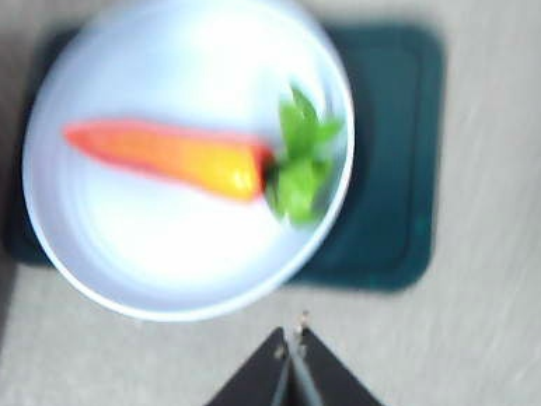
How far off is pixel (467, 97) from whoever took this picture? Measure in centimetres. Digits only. 36.5
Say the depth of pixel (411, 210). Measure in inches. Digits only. 13.9
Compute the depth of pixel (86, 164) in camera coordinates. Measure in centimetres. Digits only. 39.5
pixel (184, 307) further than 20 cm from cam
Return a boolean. True
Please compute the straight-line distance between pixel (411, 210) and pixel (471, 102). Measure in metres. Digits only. 0.073
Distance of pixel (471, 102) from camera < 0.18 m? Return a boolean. False
